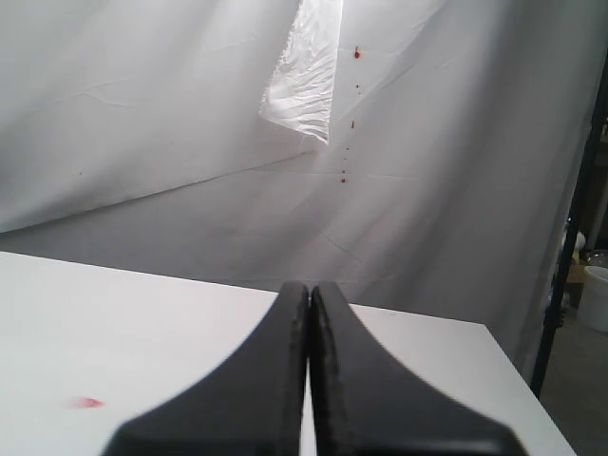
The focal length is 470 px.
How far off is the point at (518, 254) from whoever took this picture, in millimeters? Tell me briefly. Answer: The depth of the point at (518, 254) is 1021 mm.
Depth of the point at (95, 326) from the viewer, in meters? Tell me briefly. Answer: Seen from the camera, the point at (95, 326) lies at a depth of 0.555 m.
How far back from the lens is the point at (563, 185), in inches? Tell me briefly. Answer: Along the camera's viewing axis, the point at (563, 185) is 38.8 in out.
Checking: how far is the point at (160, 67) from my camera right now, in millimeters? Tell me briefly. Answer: From where the picture was taken, the point at (160, 67) is about 875 mm away.
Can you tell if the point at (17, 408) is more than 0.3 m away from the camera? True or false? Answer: true
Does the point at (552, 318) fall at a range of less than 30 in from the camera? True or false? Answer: false
